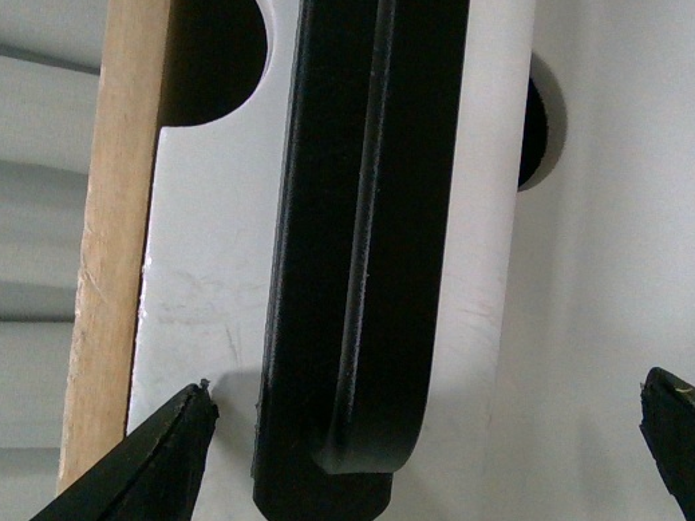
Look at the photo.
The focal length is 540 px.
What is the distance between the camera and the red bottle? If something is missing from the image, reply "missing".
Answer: missing
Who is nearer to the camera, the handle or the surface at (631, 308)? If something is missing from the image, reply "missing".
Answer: Should be the handle.
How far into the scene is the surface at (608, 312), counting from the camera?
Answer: Somewhere near 14.3 centimeters.
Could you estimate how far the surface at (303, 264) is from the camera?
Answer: The depth is 9.6 centimeters.
